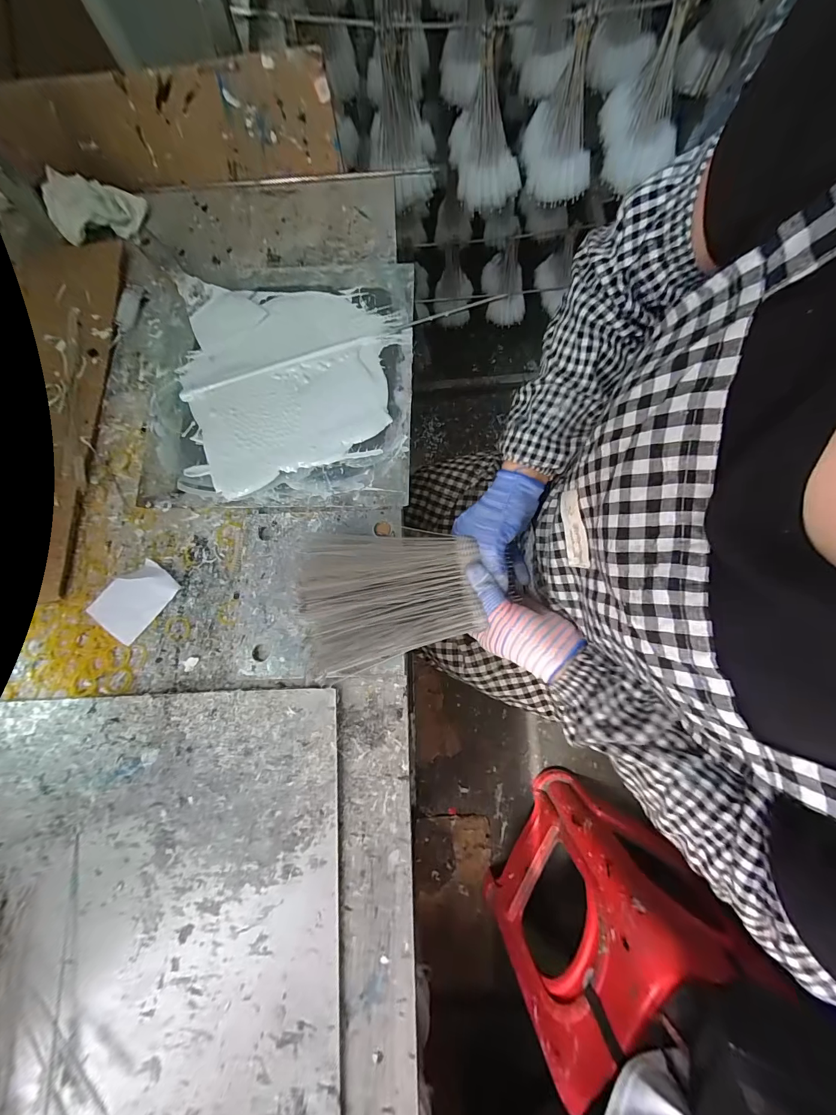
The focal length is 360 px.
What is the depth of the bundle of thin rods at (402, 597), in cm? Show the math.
Endpoints: (298, 608), (483, 609)
Real size ≈ 20.2 cm
Size in pixels = √((483 − 298)² + (609 − 608)²) = 185 px
Depth = focal length × real size ÷ size in pixels = 360 × 20.2 ÷ 185 = 39.3 cm
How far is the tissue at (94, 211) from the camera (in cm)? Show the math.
Endpoints: (40, 185), (145, 221)
Real size ≈ 15.6 cm
Size in pixels = √((145 − 40)² + (221 − 185)²) = 111 px
Depth = focal length × real size ÷ size in pixels = 360 × 15.6 ÷ 111 = 50.6 cm
